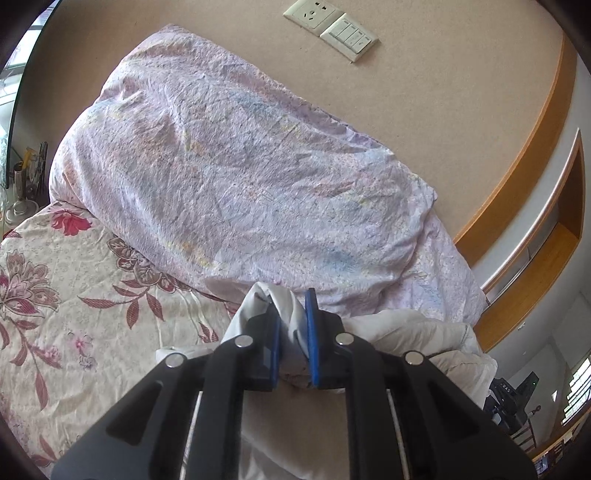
Let me know whether the crumpled lilac duvet @ (236, 166) is farther from the camera than 160 mm. Return a boolean. If it isn't there, say "NOT_FOUND".
True
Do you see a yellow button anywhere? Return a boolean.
False
Compute the depth of the spot at pixel (215, 402) in camera coordinates. I need it in mm. Digits only.
49
How far back from the lens is the spot at pixel (206, 270)? I need it in mm. Digits only.
263
